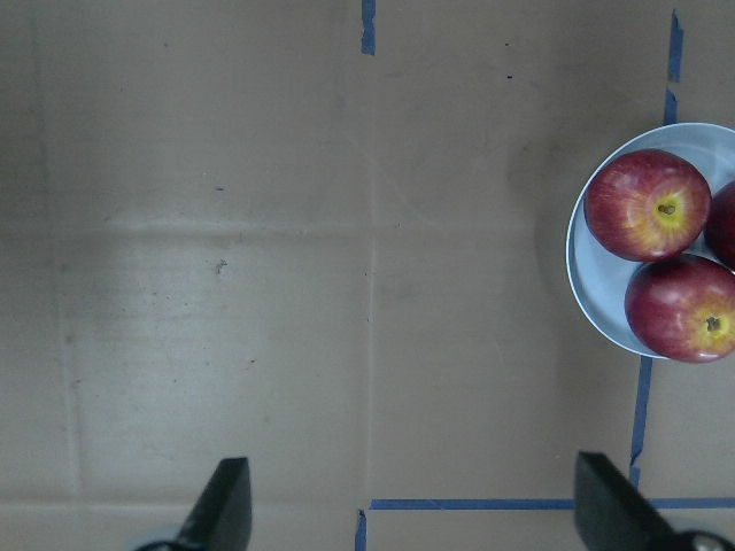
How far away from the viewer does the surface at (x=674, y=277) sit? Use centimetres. About 37.7 cm from the camera.
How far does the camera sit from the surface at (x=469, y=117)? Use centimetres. That's 40.7 cm.
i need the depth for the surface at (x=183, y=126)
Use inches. Its depth is about 15.9 in.
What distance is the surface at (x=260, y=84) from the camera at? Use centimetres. It's roughly 40.0 cm from the lens.
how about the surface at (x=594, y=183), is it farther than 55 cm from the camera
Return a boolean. false
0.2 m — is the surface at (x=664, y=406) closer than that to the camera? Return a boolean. false
